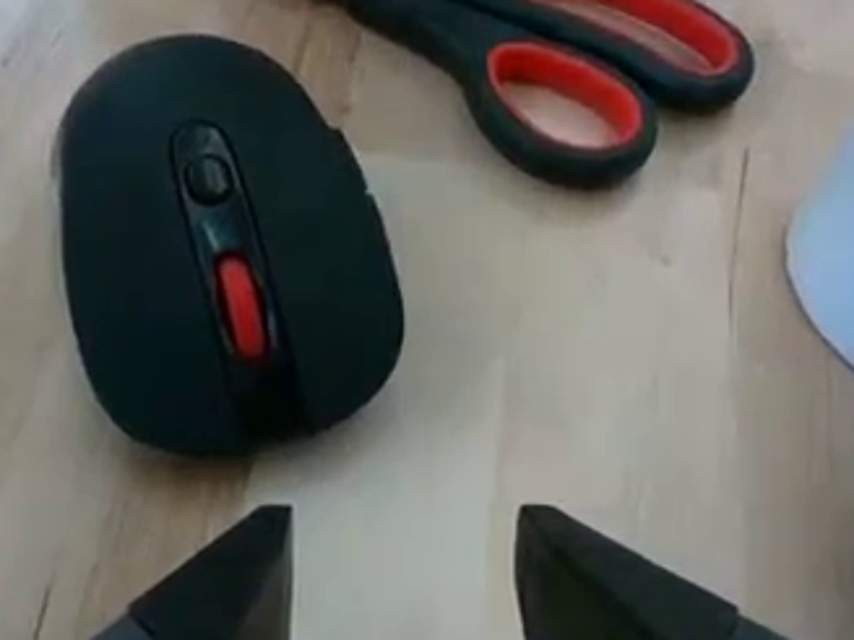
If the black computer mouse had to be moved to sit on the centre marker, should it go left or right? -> right
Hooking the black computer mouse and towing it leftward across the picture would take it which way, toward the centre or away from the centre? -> away from the centre
